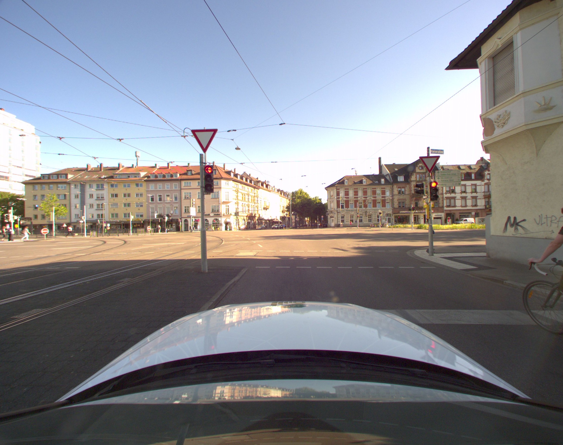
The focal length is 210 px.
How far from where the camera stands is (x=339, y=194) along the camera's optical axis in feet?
189

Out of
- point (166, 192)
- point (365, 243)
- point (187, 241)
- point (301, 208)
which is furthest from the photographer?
point (301, 208)

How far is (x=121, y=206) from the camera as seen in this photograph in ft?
192

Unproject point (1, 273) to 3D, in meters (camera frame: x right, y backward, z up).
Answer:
(-9.01, -6.69, -1.62)

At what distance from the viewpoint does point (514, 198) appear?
6792mm

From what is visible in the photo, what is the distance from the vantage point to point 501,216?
718cm

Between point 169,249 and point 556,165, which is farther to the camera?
point 169,249

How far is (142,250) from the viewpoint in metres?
12.1

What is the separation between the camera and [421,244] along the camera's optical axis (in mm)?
13070

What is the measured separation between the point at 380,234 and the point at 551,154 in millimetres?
16044

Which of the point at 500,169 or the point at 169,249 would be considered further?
the point at 169,249

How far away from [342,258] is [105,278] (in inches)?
306

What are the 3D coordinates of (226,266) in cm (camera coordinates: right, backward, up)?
(-197, -702, -150)

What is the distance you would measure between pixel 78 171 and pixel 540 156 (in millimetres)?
91065

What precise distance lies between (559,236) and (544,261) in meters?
0.40

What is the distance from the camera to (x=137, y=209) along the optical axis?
5844 centimetres

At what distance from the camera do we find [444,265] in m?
7.12

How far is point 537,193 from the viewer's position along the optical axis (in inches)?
241

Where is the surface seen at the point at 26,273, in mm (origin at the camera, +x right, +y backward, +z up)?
(-8096, -6577, -1605)

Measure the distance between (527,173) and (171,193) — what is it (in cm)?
6531

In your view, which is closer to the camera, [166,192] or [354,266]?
[354,266]

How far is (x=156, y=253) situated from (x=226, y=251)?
3.48 meters

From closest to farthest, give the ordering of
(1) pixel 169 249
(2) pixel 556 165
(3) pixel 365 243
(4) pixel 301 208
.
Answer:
(2) pixel 556 165, (1) pixel 169 249, (3) pixel 365 243, (4) pixel 301 208
